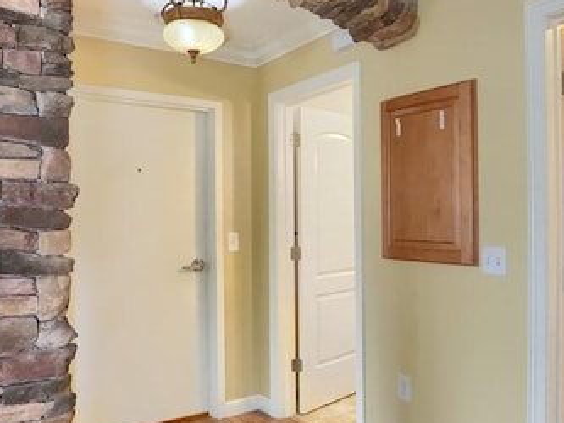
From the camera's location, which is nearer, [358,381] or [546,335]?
[546,335]

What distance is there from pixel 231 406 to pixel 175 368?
46cm

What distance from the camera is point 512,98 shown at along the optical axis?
1968 mm

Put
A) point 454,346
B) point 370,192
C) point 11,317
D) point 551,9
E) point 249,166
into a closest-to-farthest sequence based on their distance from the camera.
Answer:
point 11,317 → point 551,9 → point 454,346 → point 370,192 → point 249,166

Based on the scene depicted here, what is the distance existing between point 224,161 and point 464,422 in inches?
82.9

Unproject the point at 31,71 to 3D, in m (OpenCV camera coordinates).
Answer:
(-0.65, -0.36, 1.42)

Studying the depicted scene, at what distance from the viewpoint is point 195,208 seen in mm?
3471

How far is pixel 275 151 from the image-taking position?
136 inches

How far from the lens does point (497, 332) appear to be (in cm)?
204

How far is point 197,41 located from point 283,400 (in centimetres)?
225

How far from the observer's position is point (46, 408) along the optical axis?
4.63 ft

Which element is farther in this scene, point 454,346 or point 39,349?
point 454,346

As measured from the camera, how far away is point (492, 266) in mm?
2052

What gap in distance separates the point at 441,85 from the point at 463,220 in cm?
59

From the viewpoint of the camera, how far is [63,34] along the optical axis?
1.47 metres

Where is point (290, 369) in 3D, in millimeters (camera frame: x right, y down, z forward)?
(62, 1035, 3470)

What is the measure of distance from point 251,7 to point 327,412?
8.40 feet

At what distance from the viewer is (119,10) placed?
289 cm

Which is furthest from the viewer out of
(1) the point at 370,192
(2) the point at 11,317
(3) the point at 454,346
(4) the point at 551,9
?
(1) the point at 370,192

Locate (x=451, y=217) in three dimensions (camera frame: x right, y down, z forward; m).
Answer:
(0.72, 0.02, 2.20)

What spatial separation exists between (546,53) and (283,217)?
194cm

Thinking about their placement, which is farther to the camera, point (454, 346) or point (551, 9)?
point (454, 346)

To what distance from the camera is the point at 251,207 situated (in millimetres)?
3615
